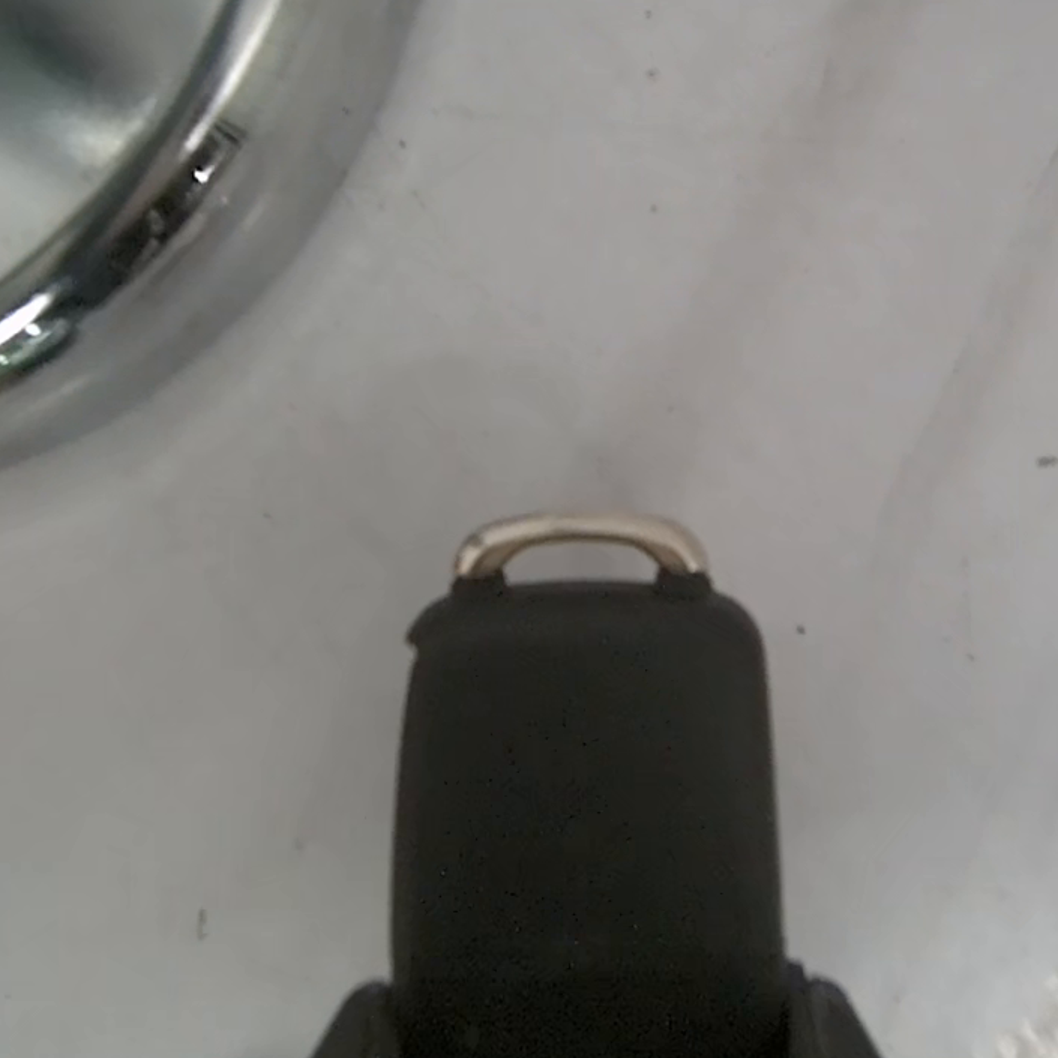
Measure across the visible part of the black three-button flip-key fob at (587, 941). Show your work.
True size ≈ 3.2 cm
Endpoints: (392, 941), (782, 941)
Size in pixels = 782 − 392 = 390 px
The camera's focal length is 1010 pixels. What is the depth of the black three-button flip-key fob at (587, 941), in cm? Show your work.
Depth = focal length × true size / size in pixels = 1010 × 3.2 / 390 = 8.3 cm
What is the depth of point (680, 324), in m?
0.116
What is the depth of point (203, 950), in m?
0.118
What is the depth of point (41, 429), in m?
0.115
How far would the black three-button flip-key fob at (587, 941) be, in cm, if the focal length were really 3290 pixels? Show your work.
Depth = focal length × true size / size in pixels = 3290 × 3.2 / 390 = 27.0 cm
